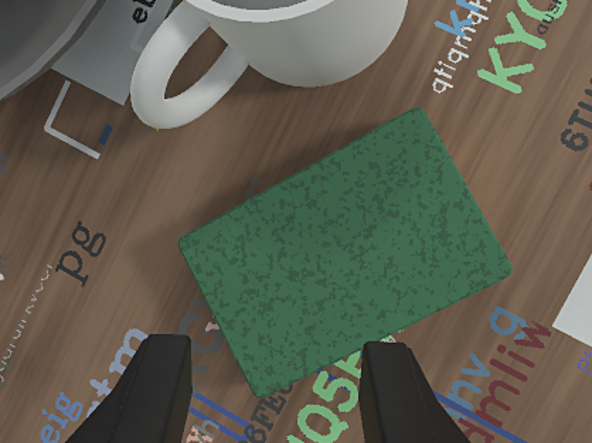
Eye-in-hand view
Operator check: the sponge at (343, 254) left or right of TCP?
My answer: right.
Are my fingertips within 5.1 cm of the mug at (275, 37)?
Nope.
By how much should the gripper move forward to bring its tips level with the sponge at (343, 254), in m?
0.086 m in the pointing direction.
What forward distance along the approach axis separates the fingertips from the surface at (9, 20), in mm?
Around 163 mm to go.
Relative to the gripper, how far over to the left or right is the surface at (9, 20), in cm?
Looks like 11.4 cm left.
